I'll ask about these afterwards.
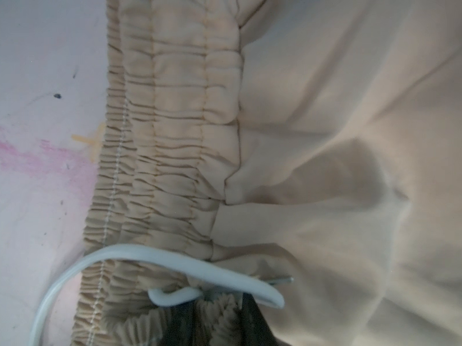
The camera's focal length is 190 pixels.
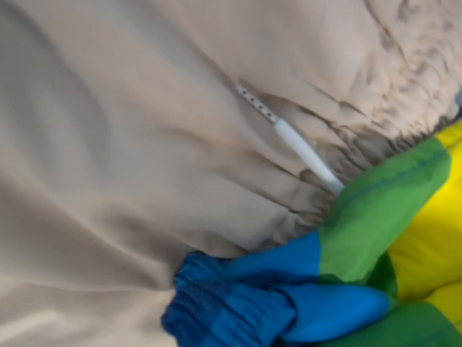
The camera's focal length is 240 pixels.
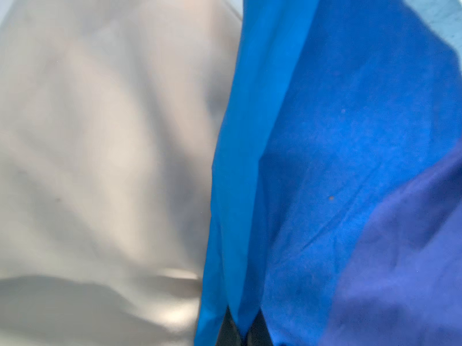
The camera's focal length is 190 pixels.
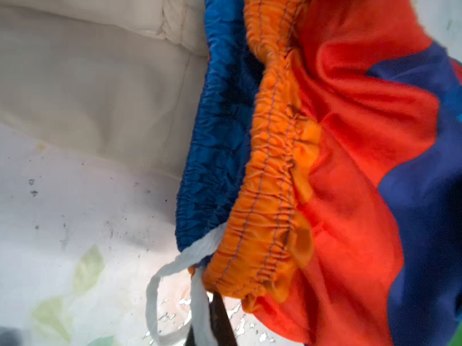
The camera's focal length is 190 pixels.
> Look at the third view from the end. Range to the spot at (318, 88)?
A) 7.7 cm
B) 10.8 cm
B) 10.8 cm
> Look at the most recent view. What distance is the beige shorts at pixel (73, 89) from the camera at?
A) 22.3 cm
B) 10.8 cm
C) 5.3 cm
B) 10.8 cm
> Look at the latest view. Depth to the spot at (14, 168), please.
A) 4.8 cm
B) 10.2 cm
B) 10.2 cm
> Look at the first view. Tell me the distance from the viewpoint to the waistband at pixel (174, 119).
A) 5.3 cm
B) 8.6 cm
B) 8.6 cm
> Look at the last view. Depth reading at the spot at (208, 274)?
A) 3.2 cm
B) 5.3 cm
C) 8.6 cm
C) 8.6 cm
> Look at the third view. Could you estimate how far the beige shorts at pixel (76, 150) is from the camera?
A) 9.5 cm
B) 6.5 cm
A) 9.5 cm
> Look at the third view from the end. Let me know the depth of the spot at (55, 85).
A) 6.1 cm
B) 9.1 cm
B) 9.1 cm
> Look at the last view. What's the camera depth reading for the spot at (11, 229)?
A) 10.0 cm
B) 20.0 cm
A) 10.0 cm
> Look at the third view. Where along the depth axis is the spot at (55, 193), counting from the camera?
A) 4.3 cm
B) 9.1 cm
B) 9.1 cm
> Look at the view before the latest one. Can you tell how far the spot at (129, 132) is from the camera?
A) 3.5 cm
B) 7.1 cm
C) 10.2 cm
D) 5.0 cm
C) 10.2 cm
